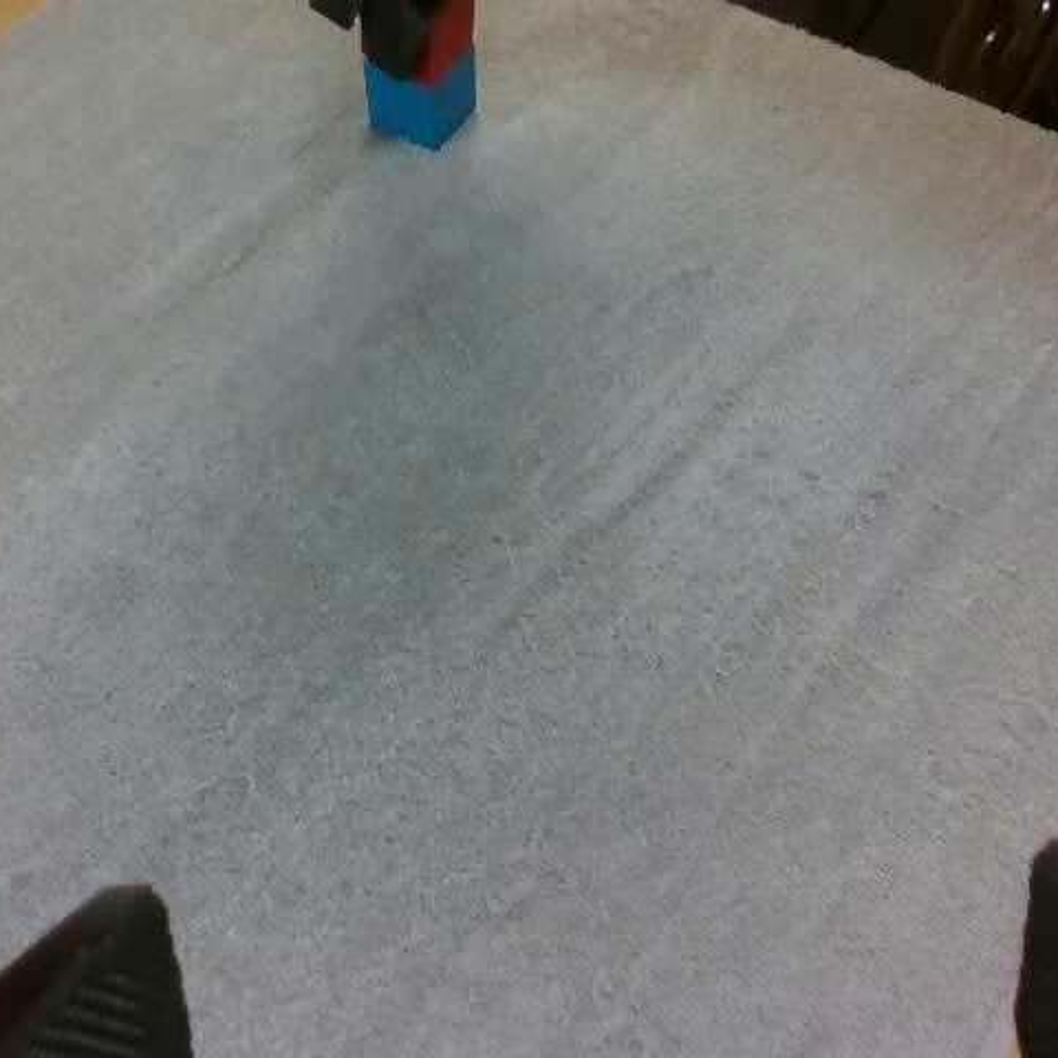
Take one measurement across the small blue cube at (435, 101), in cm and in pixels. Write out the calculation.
True span ≈ 5.4 cm
Endpoints: (368, 108), (475, 97)
Apparent span = √((475 − 368)² + (108 − 97)²) = 108 px
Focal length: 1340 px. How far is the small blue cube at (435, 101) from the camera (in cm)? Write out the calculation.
Distance = focal length × true span ÷ apparent span = 1340 × 5.4 ÷ 108 = 67.0 cm
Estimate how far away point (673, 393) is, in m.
0.579
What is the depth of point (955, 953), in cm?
43.9
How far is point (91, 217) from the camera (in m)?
0.644
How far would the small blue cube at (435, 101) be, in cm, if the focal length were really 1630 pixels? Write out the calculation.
Distance = focal length × true span ÷ apparent span = 1630 × 5.4 ÷ 108 = 81.5 cm
